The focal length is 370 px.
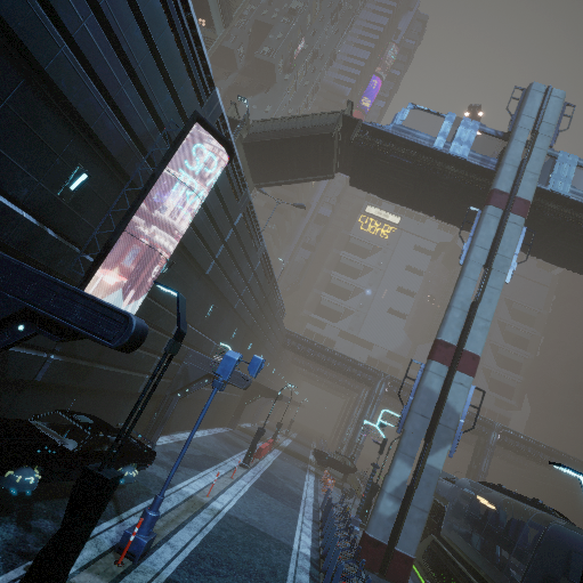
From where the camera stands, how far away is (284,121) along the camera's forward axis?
2356 centimetres

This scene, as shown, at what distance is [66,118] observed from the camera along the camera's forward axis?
8543 millimetres

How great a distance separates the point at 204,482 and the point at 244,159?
18946 millimetres

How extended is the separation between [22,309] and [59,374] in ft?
15.5

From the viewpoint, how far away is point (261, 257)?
1012 inches

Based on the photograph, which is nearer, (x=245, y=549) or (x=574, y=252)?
(x=245, y=549)

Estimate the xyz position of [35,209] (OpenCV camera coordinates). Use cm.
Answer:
(-570, -182, 871)

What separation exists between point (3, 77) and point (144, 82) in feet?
11.1

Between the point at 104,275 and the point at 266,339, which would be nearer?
the point at 104,275

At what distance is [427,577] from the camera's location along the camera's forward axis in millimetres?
16368

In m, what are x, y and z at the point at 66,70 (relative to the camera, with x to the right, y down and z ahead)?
(-4.50, -4.45, 7.91)

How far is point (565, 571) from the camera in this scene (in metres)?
9.88

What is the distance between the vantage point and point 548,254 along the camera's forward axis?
2315 cm

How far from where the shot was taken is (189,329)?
18.3 meters

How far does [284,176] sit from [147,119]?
55.6 feet

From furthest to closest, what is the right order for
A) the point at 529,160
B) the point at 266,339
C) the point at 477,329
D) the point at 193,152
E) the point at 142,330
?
the point at 266,339 → the point at 529,160 → the point at 477,329 → the point at 193,152 → the point at 142,330

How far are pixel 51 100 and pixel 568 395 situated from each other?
8670cm

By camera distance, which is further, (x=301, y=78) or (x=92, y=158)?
(x=301, y=78)

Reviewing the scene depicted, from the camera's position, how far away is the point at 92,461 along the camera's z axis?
936 cm

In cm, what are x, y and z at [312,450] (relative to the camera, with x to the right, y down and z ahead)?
(292, 2161, 4863)

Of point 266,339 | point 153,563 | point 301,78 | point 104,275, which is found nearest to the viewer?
point 153,563

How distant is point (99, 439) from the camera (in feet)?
35.7

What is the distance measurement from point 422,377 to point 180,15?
15.9 meters
